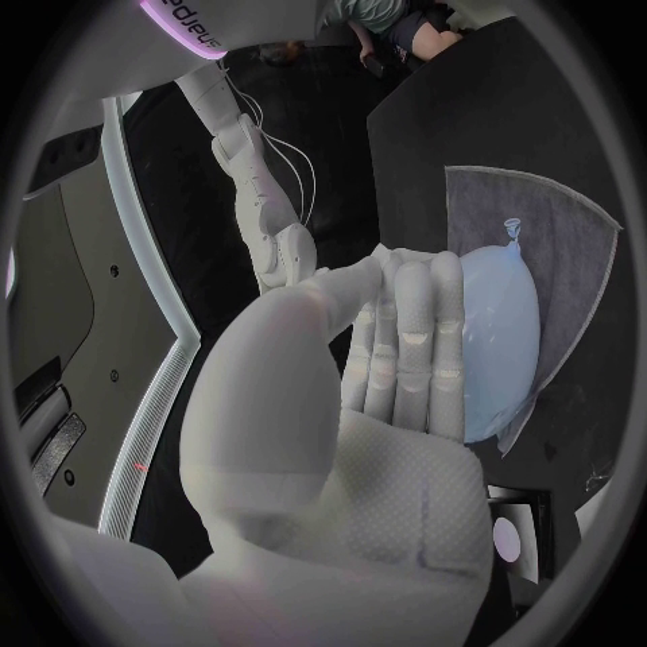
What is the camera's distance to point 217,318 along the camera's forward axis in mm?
1477

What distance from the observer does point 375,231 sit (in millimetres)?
1135

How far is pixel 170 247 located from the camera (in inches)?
44.52

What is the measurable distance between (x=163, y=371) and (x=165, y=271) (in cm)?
66.7

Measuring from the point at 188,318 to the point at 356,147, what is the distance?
1738mm

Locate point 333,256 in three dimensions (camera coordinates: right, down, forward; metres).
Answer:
(0.058, -0.383, 1.243)

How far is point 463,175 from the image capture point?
0.20 m

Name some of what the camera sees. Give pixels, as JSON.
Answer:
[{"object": "towel", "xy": [582, 258]}, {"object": "balloon", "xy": [500, 325]}]

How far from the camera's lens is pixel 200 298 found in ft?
4.50

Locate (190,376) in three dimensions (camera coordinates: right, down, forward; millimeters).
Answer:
(-1115, 341, 1259)

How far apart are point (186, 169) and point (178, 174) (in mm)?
82

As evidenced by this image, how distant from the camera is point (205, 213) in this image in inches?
40.38

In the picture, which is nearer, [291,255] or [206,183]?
[291,255]

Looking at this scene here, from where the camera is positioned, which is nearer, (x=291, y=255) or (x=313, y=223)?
(x=291, y=255)

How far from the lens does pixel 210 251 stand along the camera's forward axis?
1.17 meters

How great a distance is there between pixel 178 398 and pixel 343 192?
170.0 centimetres

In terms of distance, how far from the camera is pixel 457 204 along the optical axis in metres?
0.23

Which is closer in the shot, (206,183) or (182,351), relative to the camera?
(206,183)
